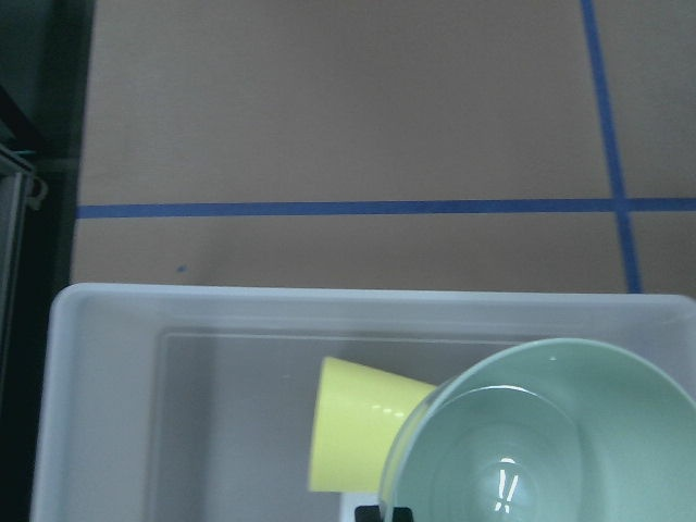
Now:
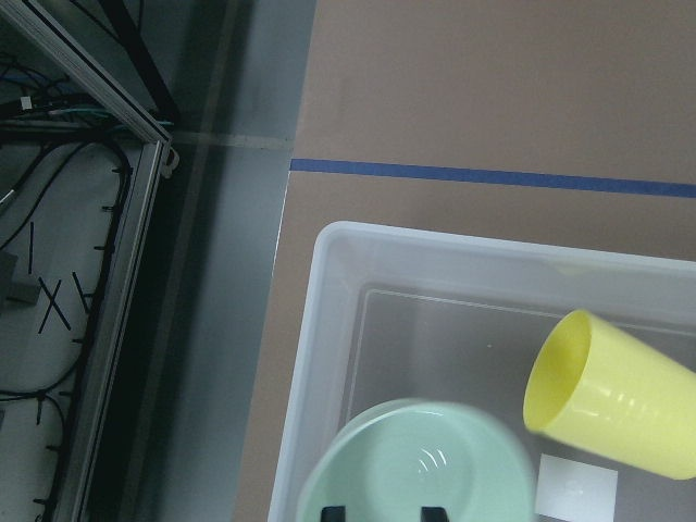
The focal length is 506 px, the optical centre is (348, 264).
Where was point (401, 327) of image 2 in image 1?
[201, 368]
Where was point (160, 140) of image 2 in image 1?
[20, 172]
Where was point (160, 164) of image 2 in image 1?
[24, 197]
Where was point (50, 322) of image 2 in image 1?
out of view
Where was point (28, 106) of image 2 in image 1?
out of view
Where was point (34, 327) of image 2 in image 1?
out of view
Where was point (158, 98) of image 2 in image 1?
[15, 127]
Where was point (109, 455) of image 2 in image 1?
out of view
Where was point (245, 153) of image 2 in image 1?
hidden
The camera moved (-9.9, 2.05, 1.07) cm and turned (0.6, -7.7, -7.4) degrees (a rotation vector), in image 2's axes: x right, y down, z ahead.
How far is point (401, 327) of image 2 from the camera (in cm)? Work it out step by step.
Match in image 1: (201, 368)
Lens distortion: small
With the camera's turn undone = (201, 368) rotated by (-0.6, 7.7, 7.4) degrees = (260, 355)
Disparity in x = 260 - 401 = -141 px
Pixels from centre = 260 - 348 = -88 px
Depth = (focal length * move right - pixels from centre * move ahead) / disparity = (506 * (-9.9) - (-88) * 1.07) / (-141) = (-5009.4 - (-94.16)) / (-141) = -4915.24 / (-141) = 34.9 cm
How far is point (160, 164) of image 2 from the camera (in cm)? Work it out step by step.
Match in image 1: (24, 197)
Lens distortion: small
With the camera's turn undone = (24, 197) rotated by (-0.6, 7.7, 7.4) degrees = (123, 173)
Disparity in x = 123 - 160 = -37 px
Pixels from centre = 123 - 348 = -225 px
Depth = (focal length * move right - pixels from centre * move ahead) / disparity = (506 * (-9.9) - (-225) * 1.07) / (-37) = (-5009.4 - (-240.75)) / (-37) = -4768.65 / (-37) = 128.9 cm
